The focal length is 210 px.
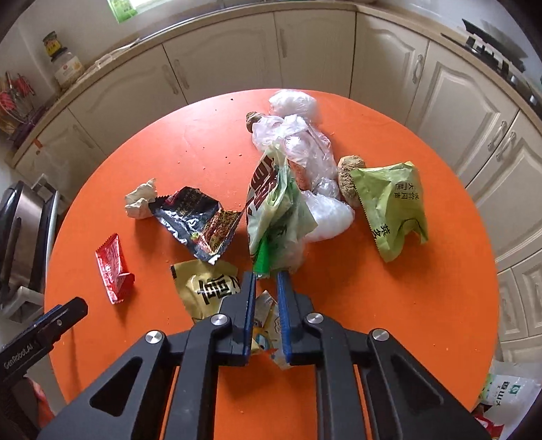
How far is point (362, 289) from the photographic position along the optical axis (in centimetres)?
13.7

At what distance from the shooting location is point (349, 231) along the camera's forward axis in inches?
6.22

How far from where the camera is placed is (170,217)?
160 millimetres

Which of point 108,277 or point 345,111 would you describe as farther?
point 345,111

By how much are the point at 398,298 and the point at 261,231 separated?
0.11m

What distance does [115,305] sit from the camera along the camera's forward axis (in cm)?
14.6

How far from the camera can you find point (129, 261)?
0.17m

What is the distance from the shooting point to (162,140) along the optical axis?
0.783 ft

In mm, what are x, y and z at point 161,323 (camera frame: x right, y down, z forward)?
(-86, 82, 139)

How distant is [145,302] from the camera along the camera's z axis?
0.15m

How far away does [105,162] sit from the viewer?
237 millimetres

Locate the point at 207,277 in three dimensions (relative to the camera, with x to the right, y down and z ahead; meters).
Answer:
(-0.042, 0.038, 0.135)

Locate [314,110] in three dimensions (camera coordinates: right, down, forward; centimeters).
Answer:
(4.4, -10.8, 18.8)

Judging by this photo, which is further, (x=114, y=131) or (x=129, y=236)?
(x=114, y=131)

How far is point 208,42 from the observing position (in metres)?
0.55

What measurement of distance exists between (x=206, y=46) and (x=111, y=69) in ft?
1.19

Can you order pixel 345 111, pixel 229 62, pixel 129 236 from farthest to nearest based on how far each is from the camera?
1. pixel 229 62
2. pixel 345 111
3. pixel 129 236

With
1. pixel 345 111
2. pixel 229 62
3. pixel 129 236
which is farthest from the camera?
pixel 229 62

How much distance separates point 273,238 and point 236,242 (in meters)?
0.06

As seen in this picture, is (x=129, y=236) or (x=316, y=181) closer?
(x=316, y=181)

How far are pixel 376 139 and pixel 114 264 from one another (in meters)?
0.29

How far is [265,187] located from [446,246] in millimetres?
162

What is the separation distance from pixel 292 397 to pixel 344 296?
0.264ft
